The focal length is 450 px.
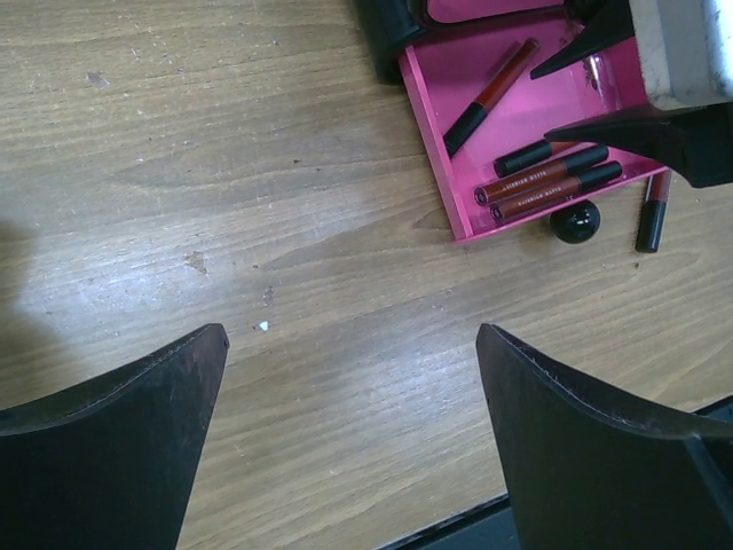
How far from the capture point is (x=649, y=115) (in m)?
0.185

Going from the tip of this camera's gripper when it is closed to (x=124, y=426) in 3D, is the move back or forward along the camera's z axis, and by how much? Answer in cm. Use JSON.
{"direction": "back", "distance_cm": 6.0}

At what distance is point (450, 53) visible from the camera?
0.290 metres

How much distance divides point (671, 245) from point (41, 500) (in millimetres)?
402

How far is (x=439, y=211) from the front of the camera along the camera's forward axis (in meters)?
0.295

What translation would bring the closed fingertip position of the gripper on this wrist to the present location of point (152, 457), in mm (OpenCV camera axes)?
(-43, 22, -48)

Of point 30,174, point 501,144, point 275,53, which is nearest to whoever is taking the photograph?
point 30,174

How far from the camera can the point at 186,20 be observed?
0.262m

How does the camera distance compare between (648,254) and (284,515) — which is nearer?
(284,515)

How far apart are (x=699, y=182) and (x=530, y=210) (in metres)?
0.141

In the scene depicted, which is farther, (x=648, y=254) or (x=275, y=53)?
(x=648, y=254)

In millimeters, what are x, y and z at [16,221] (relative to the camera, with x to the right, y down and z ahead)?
(-184, -31, 231)

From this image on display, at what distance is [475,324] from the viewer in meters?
0.295

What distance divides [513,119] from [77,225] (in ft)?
0.900

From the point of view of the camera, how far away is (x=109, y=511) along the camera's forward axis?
84 mm

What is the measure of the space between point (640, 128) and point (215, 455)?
263mm

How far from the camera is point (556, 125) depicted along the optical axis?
312 mm

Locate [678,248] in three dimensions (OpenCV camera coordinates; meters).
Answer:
(0.241, -0.025, 0.346)

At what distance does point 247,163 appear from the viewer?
0.265 m

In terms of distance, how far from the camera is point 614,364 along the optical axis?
0.322 metres

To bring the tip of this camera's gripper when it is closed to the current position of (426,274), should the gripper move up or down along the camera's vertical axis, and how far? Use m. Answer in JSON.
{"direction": "up", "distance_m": 0.023}

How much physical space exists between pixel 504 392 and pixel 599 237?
25.2cm

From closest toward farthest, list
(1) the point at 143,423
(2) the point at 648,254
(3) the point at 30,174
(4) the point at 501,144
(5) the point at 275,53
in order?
(1) the point at 143,423, (3) the point at 30,174, (5) the point at 275,53, (4) the point at 501,144, (2) the point at 648,254

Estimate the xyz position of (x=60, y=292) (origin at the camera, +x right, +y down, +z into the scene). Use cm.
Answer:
(-16.3, 0.6, 23.4)

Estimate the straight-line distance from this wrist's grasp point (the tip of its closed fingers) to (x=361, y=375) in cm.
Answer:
12.9

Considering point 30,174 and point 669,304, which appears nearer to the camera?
point 30,174

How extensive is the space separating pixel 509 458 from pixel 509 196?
8.18 inches
